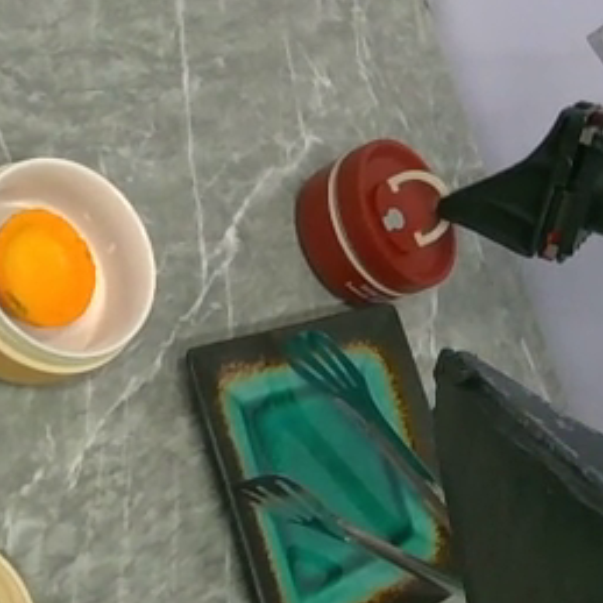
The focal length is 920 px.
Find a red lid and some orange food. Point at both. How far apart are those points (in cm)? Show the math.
Red lid: at (387, 187), depth: about 66.2 cm
Orange food: at (40, 264), depth: about 47.6 cm
Gap in the image plane: about 21.9 cm
Depth gap = 66.2 - 47.6 = 18.6 cm
Total distance = sqrt(gap in the image plane^2 + depth gap^2) = sqrt(21.9^2 + 18.6^2) = 28.7 cm
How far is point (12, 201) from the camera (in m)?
0.477
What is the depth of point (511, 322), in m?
0.839
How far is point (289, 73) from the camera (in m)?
0.740
